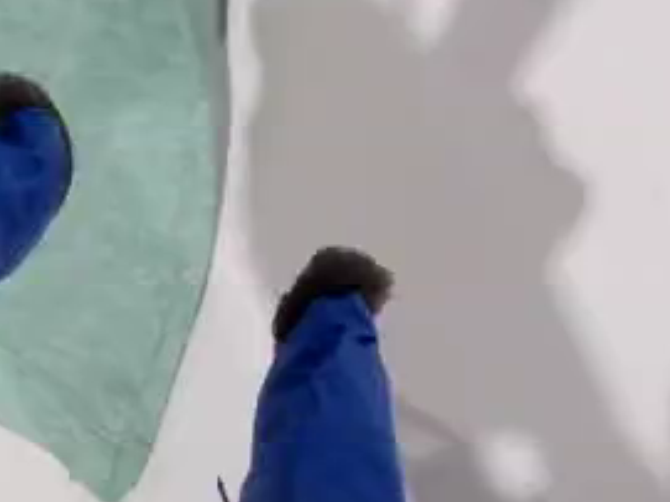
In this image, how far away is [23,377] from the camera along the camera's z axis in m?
0.315

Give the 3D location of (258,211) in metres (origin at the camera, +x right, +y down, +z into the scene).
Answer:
(-0.018, -0.009, 0.282)

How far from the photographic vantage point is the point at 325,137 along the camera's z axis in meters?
0.270

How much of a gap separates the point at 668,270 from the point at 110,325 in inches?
5.33

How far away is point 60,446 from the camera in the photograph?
0.318 metres

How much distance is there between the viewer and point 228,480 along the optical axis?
297 millimetres

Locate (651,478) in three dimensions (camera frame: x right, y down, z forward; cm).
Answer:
(6.5, 4.7, 25.0)

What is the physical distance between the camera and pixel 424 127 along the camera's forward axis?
25.9cm

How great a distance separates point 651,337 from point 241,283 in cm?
9.6

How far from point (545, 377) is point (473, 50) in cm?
6.9

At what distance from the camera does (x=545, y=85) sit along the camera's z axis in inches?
9.68

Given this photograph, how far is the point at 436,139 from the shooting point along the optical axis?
0.848ft

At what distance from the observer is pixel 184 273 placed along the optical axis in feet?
0.946

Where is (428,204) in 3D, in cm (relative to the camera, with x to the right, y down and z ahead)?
(2.0, -1.0, 26.2)

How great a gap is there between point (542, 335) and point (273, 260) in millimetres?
66

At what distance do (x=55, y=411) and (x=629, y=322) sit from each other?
0.499 feet

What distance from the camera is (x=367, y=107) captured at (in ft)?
0.866

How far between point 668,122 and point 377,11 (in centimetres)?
6.4
